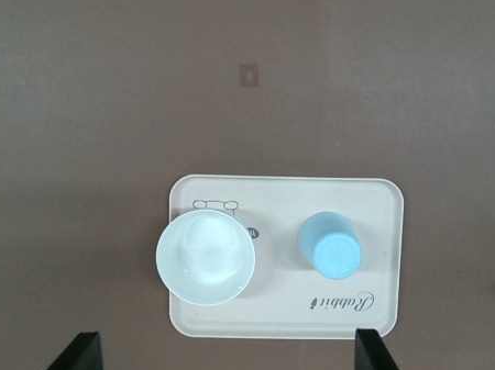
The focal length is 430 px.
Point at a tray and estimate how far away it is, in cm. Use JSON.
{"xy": [289, 301], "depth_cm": 57.6}
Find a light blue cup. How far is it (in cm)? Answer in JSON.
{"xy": [328, 243], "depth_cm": 48.0}
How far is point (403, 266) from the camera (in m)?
0.574
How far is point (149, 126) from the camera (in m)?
0.553
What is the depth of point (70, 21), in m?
0.539
